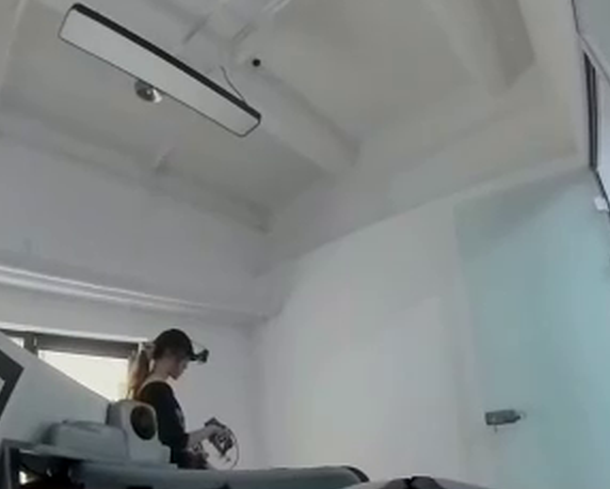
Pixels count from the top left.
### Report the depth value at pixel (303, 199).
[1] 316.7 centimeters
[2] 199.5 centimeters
1

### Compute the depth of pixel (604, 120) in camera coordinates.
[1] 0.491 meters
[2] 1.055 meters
2

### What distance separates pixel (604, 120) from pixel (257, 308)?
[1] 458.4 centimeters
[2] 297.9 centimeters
2

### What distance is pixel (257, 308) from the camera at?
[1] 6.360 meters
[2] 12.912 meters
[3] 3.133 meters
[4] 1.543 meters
3

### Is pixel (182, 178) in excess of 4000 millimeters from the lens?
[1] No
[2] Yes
1

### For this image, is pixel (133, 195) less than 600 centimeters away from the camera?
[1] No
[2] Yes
2

